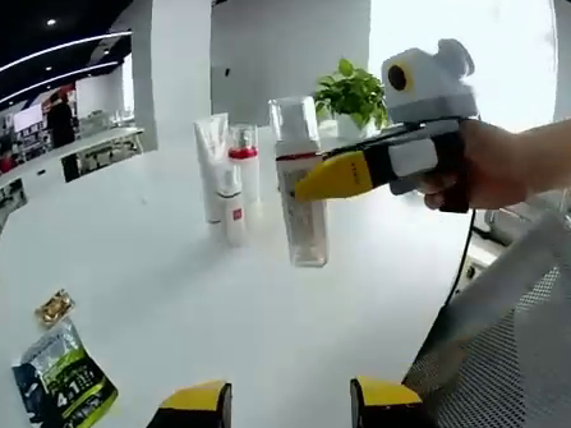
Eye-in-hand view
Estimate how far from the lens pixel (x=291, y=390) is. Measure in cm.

19 cm

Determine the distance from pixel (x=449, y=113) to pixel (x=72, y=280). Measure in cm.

49 cm

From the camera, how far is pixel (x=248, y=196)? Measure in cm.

42 cm

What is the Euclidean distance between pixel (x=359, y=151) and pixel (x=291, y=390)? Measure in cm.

19 cm

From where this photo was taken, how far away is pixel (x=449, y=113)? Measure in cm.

17 cm

